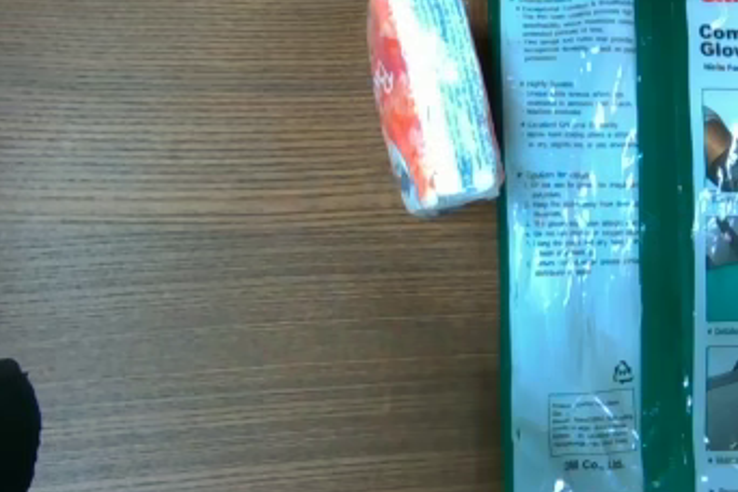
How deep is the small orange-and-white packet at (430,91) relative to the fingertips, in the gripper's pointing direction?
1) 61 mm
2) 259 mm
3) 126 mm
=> 3)
